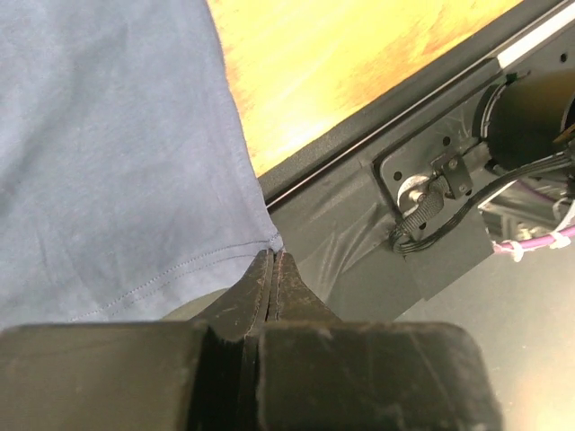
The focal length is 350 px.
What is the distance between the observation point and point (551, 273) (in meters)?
0.289

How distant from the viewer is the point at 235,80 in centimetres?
19.1

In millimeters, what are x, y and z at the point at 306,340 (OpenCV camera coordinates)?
(2, 11, 33)

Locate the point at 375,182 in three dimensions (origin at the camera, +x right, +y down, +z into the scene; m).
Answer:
(0.056, -0.025, 0.230)

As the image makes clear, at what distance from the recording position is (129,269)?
0.198 meters

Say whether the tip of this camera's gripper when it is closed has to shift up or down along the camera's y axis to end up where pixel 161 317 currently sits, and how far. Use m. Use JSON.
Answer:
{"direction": "down", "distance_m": 0.041}

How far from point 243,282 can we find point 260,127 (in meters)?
0.120

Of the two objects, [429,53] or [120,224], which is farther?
[429,53]

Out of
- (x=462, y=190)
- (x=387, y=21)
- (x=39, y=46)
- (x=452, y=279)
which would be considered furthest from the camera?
(x=452, y=279)

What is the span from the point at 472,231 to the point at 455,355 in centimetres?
25.2

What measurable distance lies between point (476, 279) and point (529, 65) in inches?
6.16

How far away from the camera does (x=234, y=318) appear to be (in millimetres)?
79

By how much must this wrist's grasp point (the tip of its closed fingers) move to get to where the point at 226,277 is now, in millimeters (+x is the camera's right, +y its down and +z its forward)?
(-32, 18, 60)

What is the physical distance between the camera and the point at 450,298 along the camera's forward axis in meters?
0.267

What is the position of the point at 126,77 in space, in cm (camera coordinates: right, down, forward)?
(-8.3, -7.2, 17.6)

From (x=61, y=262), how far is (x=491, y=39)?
298 mm

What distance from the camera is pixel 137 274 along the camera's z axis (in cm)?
20.0

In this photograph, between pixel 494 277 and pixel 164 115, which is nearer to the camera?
pixel 164 115

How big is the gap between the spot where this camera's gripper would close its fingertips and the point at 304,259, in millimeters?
81

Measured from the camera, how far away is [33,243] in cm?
18.1

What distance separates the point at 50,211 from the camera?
18.1cm

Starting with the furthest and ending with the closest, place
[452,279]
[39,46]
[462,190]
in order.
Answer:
[452,279] > [462,190] > [39,46]

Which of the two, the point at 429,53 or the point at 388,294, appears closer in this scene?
the point at 429,53

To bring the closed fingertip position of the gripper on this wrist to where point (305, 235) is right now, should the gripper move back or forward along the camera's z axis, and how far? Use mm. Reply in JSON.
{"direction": "forward", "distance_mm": 76}

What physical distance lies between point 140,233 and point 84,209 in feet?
0.099

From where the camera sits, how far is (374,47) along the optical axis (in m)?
0.207
